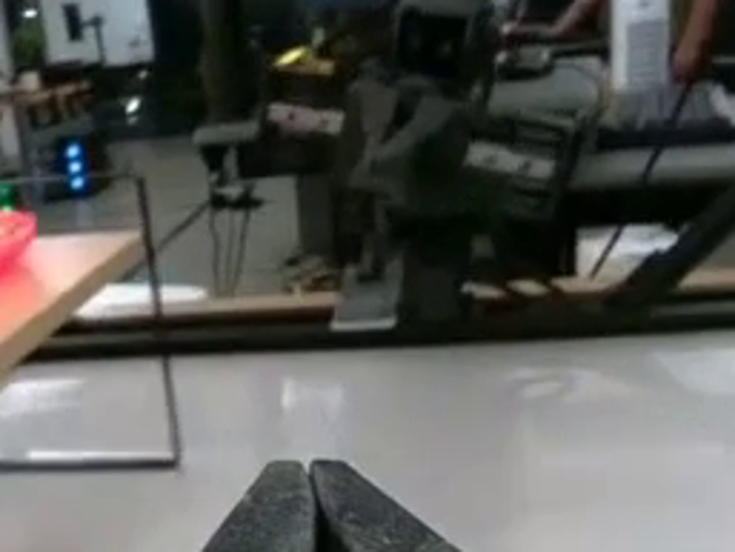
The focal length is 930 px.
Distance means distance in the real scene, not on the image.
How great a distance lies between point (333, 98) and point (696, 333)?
0.341m

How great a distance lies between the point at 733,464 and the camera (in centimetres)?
52.2

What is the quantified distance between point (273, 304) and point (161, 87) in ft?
11.353

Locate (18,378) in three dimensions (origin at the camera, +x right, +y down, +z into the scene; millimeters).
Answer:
(-298, 87, 755)

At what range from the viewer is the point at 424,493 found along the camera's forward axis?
1.680ft

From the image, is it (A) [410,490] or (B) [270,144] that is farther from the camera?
(B) [270,144]

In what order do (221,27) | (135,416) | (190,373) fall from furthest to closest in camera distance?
1. (221,27)
2. (190,373)
3. (135,416)

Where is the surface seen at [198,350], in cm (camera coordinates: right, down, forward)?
(-14.5, 6.3, 77.8)

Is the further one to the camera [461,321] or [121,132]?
[121,132]

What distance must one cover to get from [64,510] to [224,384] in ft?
0.670

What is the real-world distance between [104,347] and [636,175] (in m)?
0.552

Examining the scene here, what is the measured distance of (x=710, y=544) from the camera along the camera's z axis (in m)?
0.447

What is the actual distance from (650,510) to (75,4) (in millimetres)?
4099

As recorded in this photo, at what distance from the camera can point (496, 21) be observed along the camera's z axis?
0.569m

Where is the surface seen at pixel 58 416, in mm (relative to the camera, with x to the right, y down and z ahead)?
(-230, 104, 659)

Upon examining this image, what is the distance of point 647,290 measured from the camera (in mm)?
764

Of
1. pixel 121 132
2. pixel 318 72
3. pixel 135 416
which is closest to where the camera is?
pixel 318 72

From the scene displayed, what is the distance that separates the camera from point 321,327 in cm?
77.1

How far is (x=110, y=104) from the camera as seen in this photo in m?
4.030

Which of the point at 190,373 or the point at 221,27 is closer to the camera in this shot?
the point at 190,373

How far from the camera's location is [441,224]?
73.9cm

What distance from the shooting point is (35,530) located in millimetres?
495

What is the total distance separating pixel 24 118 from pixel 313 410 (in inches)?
145.36
